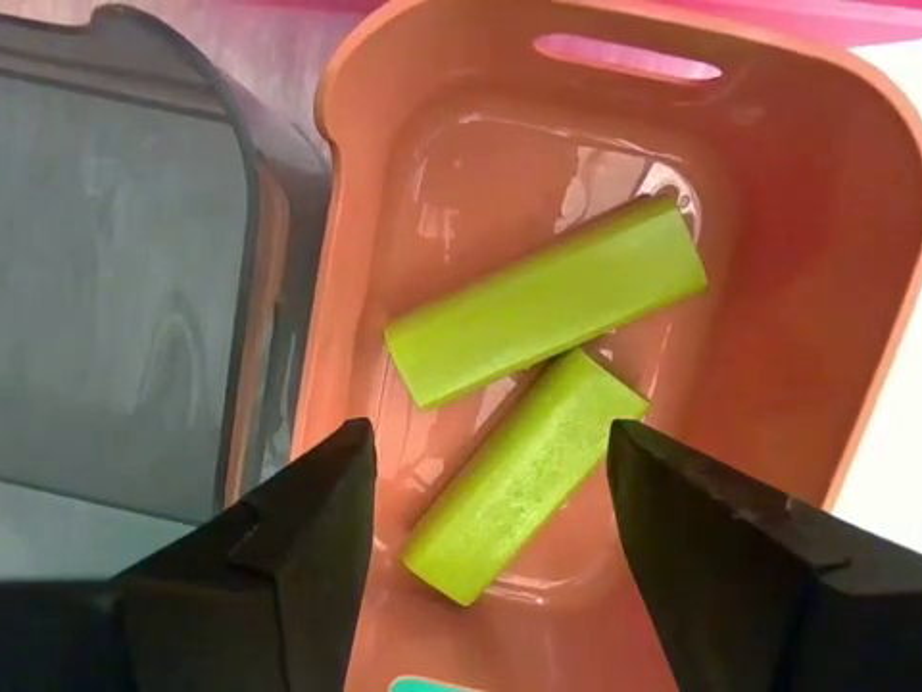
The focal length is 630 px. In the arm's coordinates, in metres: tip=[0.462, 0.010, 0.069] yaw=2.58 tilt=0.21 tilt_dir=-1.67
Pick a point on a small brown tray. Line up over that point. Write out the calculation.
Small brown tray: at (890, 231)
Going straight down, the gripper lands at: (488, 385)
Gap right in the image ~ 0.070 m
Gap up in the image ~ 0.038 m
Image right, in the arm's axes = (cos(yaw), sin(yaw)) = (cos(2.58), sin(2.58)) = (-0.846, 0.533)
Image up, in the arm's axes = (-sin(yaw), cos(yaw)) = (-0.533, -0.846)
Move = gap right * image right + gap up * image up = 0.070 * (-0.846, 0.533) + 0.038 * (-0.533, -0.846) = (-0.079, 0.005) m
Target = tip + move = (0.462, 0.010) + (-0.079, 0.005) = (0.383, 0.015) m
Length of the move = sqrt((-0.079)**2 + 0.005**2) = 0.079 m
Lined up to begin with (within 0.02 m)? 0.079 >= 0.02, so no
